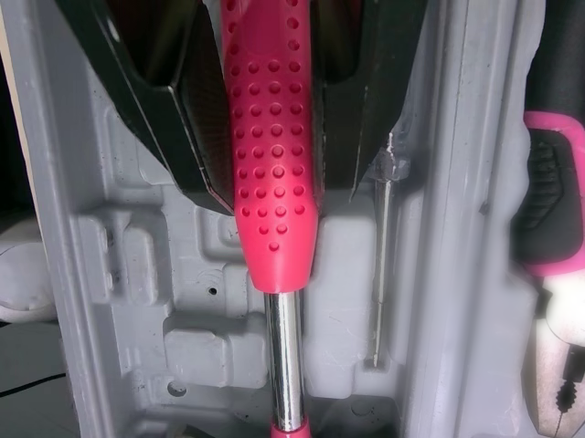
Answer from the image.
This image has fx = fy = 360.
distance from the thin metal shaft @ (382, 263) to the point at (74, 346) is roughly 9.8 cm
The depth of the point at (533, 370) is 10.0 cm.
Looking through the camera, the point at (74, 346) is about 11.1 cm away.
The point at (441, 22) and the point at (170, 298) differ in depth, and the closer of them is the point at (441, 22).
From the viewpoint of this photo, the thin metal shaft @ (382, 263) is 10.1 cm away.
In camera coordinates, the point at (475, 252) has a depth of 9.3 cm.
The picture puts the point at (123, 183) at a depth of 11.3 cm.
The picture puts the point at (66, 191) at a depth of 10.0 cm.
